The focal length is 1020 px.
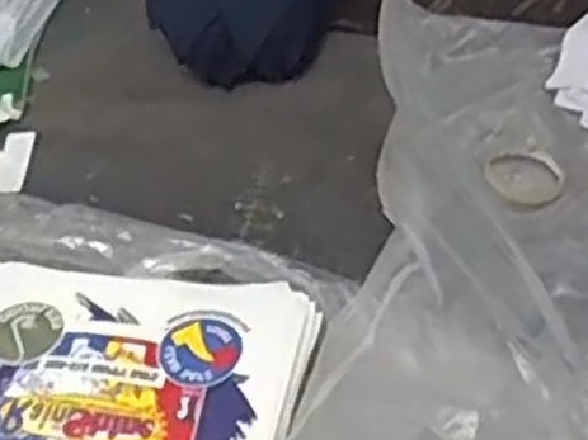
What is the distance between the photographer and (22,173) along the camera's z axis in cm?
120.8

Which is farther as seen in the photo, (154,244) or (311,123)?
(311,123)

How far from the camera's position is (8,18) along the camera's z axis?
136.1cm

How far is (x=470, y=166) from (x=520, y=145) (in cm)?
9.3

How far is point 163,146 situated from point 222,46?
0.190 metres

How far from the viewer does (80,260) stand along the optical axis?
3.386ft

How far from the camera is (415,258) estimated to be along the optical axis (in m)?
0.983

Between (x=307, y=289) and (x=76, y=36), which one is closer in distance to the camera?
(x=307, y=289)

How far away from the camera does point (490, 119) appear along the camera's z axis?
118.4cm

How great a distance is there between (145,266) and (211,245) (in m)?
0.077

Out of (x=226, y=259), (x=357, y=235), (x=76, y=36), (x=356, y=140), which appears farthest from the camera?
(x=76, y=36)

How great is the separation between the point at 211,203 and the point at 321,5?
41.9 centimetres

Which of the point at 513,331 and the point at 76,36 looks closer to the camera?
the point at 513,331

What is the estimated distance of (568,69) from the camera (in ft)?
4.039

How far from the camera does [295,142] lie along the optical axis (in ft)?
3.993

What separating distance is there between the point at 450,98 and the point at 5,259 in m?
0.561

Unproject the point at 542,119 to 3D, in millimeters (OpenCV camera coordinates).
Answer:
(292, -118, 1197)

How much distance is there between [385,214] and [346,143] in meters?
0.166

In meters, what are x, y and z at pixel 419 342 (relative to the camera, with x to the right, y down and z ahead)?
(0.111, 0.108, 0.916)

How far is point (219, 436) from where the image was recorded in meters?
0.868

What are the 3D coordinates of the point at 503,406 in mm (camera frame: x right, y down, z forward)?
(167, 148, 835)

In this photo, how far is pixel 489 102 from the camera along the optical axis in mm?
1206

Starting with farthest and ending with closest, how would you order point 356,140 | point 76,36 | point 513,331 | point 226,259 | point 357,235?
point 76,36 → point 356,140 → point 357,235 → point 226,259 → point 513,331
